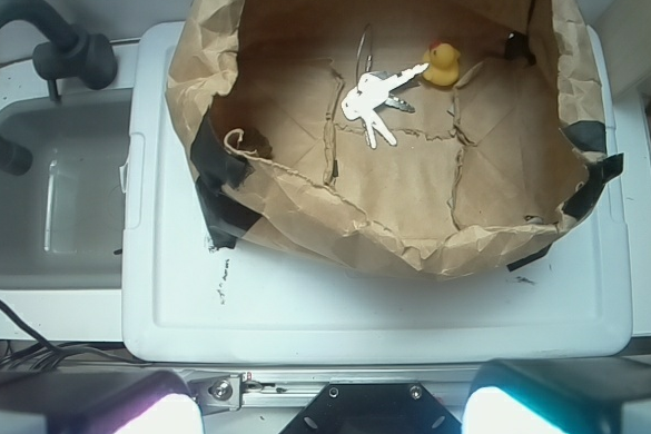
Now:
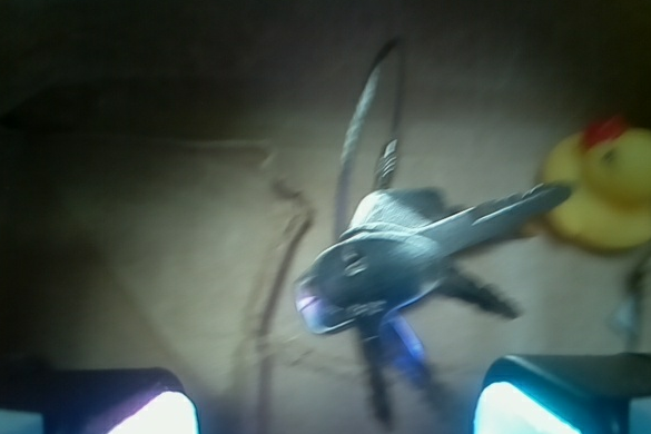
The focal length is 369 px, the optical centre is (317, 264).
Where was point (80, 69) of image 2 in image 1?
[263, 35]
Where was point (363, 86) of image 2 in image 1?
[361, 37]
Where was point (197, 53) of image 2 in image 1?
[302, 28]
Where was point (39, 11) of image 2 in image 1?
[261, 16]
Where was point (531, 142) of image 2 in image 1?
[418, 53]
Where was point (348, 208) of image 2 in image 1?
[357, 79]
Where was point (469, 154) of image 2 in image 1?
[396, 58]
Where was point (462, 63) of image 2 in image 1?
[392, 27]
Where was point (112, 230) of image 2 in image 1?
[276, 92]
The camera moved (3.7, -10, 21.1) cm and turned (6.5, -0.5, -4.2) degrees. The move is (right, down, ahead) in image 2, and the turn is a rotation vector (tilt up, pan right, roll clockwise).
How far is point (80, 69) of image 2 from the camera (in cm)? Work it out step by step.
In image 1: (263, 35)
Lens distortion: too large to triangulate
Depth by eye ~ 9.4 cm
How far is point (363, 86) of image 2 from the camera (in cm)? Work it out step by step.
In image 1: (361, 37)
Lens distortion: too large to triangulate
Depth by eye ~ 10.4 cm
